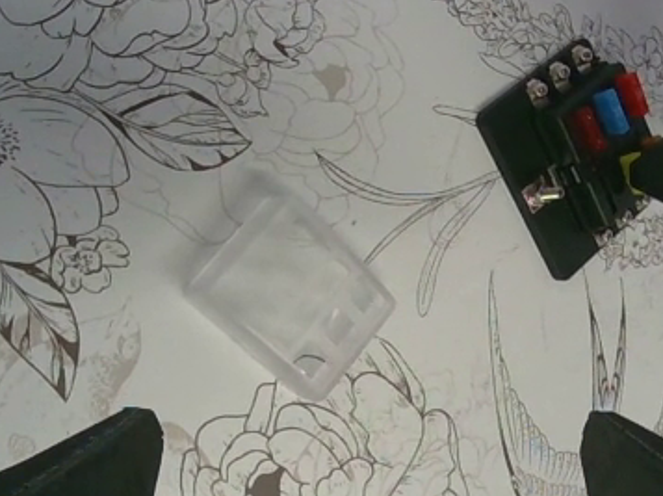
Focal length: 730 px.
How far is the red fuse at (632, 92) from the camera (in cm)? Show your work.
Real size: about 2.0 cm
Endpoints: (625, 75), (642, 118)
Apparent size = sqrt((642 - 625)^2 + (118 - 75)^2) = 46 px
Depth = focal length * real size / apparent size = 730 * 2.0 / 46 = 31.7 cm
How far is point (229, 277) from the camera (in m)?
0.257
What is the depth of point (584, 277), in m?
0.341
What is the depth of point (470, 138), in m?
0.301
